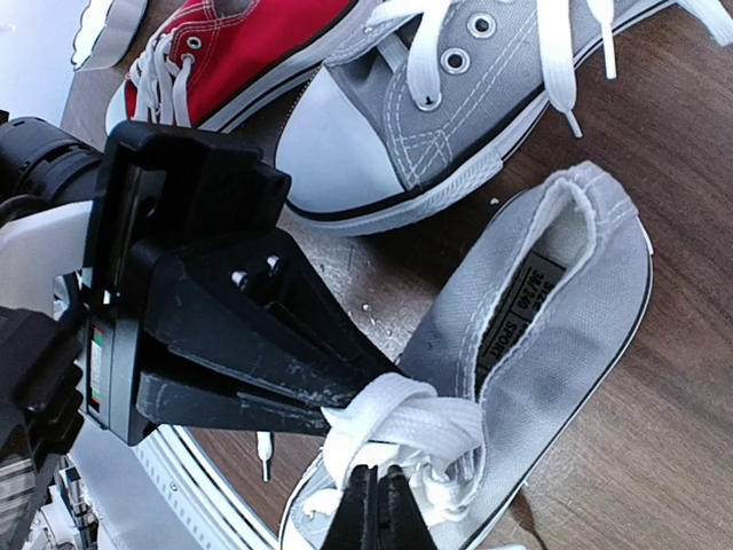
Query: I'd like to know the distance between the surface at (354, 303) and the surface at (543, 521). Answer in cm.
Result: 14 cm
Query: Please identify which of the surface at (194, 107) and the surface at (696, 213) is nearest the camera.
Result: the surface at (696, 213)
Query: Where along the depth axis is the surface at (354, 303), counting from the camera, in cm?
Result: 19 cm
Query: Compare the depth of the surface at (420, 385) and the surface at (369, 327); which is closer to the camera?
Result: the surface at (420, 385)
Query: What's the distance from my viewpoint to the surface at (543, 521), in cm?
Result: 15 cm
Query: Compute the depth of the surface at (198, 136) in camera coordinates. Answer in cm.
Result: 9 cm
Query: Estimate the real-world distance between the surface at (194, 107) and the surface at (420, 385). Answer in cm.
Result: 20 cm
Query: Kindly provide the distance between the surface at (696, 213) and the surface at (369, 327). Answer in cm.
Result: 15 cm
